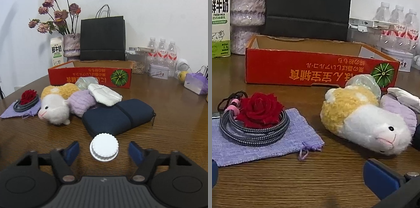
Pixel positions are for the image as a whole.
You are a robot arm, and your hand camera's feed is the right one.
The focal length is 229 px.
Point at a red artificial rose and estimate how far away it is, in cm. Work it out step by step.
Location: (260, 109)
Edge pixels: (239, 109), (281, 112)
Size in the image = sqrt((281 - 239)^2 + (112 - 109)^2) = 42 px
Real size ≈ 5.4 cm
Distance = focal length * real size / size in the image = 229 * 5.4 / 42 = 29.4 cm
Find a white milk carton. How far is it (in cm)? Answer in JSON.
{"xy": [216, 32], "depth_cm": 61.4}
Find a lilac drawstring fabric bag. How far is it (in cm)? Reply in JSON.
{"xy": [251, 154], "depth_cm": 23.7}
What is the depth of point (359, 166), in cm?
23.7
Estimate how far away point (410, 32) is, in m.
0.731
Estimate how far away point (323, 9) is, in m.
0.644
